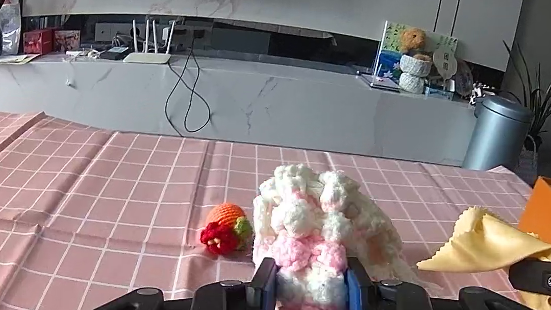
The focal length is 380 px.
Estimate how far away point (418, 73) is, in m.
1.627
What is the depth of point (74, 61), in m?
1.333
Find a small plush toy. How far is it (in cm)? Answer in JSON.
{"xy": [226, 233], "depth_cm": 33.6}
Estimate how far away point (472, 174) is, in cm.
63.7
